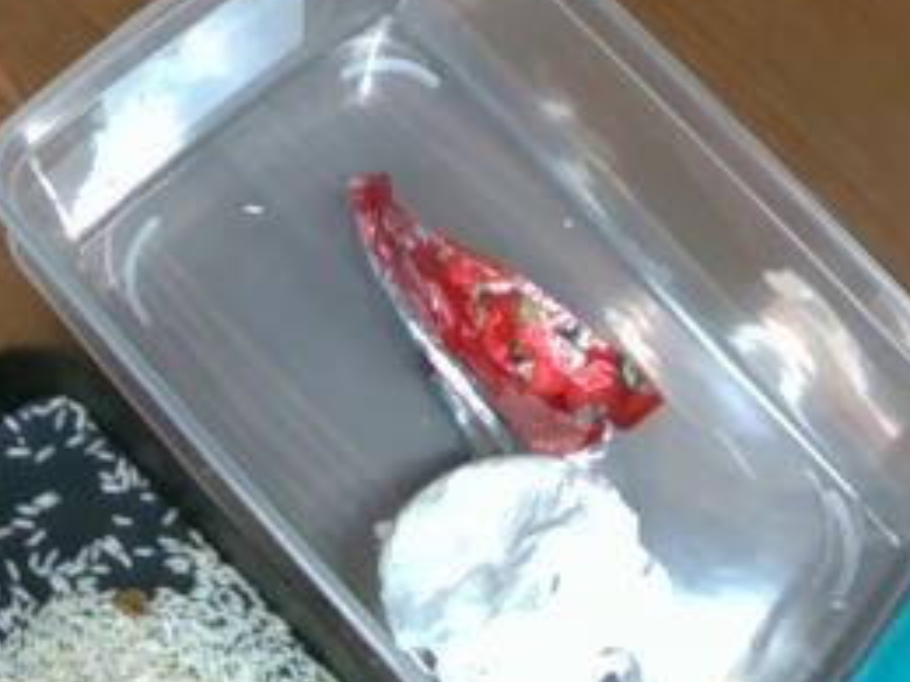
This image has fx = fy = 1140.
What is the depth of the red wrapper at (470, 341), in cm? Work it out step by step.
Actual span ≈ 4.3 cm
Edge pixels: (445, 376), (518, 278)
Apparent span = sqrt((518 - 445)^2 + (376 - 278)^2) = 122 px
Depth = focal length * actual span / apparent span = 1140 * 4.3 / 122 = 40.2 cm
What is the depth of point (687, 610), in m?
0.41
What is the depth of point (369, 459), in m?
0.40
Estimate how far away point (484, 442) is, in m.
0.40
